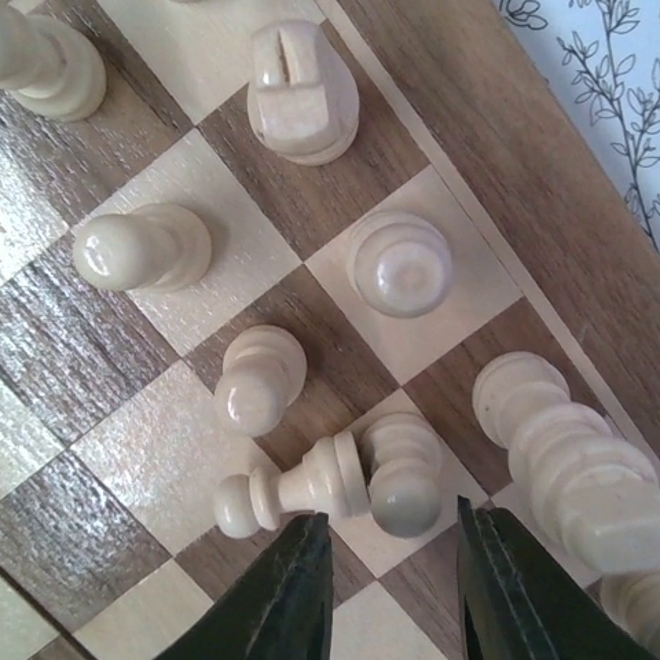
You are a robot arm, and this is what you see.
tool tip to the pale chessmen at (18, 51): 9.2 cm
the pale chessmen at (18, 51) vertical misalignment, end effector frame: up by 7.2 cm
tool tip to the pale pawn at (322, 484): 2.0 cm
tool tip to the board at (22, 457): 7.9 cm
